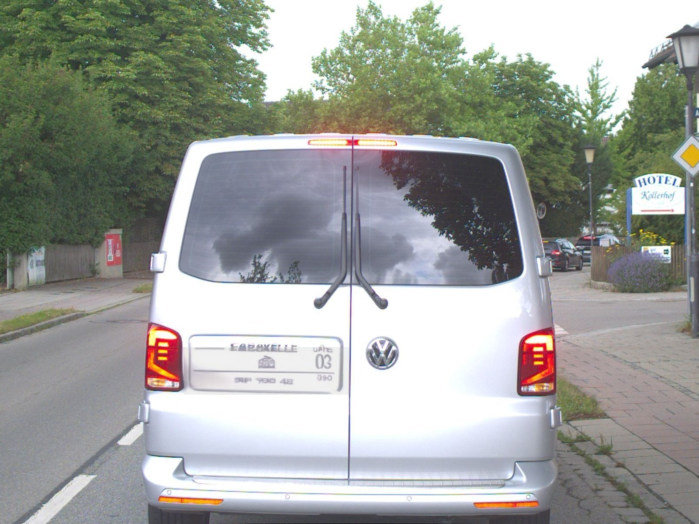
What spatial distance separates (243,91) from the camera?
5361 cm

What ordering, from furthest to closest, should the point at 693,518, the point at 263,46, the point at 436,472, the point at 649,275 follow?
the point at 263,46, the point at 649,275, the point at 693,518, the point at 436,472

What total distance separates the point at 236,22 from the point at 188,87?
4.01 meters

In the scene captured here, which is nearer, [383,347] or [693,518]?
[383,347]

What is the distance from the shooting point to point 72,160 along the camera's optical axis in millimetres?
37441

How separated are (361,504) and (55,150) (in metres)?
31.3

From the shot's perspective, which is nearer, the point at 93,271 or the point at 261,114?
the point at 93,271

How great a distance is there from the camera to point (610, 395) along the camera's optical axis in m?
13.7

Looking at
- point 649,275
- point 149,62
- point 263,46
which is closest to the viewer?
point 649,275

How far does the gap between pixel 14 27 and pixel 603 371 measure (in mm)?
37569

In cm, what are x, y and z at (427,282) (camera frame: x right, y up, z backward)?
(32, -8, -612)

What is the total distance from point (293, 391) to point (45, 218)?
32.1 meters

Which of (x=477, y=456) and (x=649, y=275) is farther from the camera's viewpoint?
(x=649, y=275)

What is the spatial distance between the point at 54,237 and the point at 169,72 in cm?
1095

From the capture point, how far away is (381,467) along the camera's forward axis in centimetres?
618

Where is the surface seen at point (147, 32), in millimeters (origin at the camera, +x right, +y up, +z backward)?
(-6668, 7537, -49280)

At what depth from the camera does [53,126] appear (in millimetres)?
35980

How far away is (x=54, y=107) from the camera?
120ft

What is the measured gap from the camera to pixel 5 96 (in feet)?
120

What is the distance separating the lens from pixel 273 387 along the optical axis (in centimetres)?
620

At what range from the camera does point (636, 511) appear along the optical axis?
8434 mm

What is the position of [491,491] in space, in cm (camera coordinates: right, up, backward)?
(59, -94, -620)

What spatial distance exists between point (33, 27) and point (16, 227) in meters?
13.3
